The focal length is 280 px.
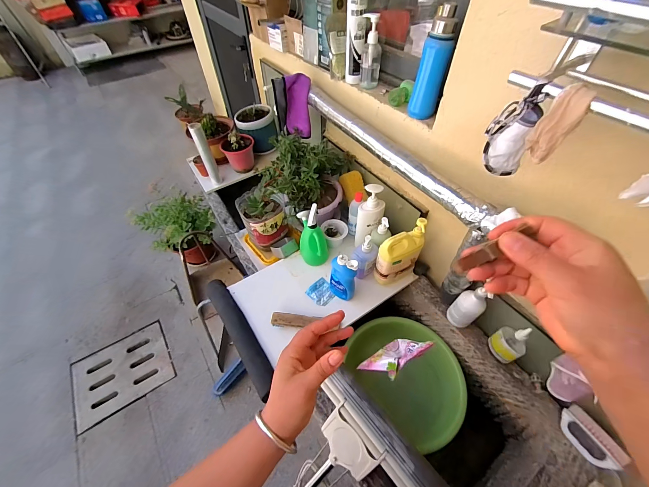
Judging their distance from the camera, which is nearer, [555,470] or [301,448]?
[555,470]

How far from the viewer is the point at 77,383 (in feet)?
4.332

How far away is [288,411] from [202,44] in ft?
9.019

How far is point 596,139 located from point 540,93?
162mm

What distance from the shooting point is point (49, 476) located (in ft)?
3.699

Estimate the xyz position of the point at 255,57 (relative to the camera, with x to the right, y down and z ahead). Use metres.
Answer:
(-0.376, -1.014, 1.517)

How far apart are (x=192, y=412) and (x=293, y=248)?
0.962 meters

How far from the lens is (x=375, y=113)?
0.909 metres

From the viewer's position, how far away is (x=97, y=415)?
129.0 centimetres

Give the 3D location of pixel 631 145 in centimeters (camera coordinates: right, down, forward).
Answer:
(49.0, -15.7, 44.3)

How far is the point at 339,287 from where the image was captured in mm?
900

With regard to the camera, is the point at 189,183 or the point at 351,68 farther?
the point at 189,183

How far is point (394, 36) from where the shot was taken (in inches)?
38.28

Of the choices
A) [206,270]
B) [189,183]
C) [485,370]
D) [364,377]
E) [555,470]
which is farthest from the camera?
[189,183]

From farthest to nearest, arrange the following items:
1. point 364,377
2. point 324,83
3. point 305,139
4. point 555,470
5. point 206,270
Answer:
point 206,270
point 364,377
point 305,139
point 324,83
point 555,470

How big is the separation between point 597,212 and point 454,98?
38.4 centimetres

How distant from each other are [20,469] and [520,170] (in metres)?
2.027

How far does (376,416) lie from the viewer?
25.36 inches

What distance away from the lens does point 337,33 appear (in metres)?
0.930

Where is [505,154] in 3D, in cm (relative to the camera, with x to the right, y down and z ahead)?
(31.5, -15.5, 48.3)

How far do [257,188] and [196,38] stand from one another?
2.015 m

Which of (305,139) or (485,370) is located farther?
(305,139)

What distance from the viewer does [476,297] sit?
794mm
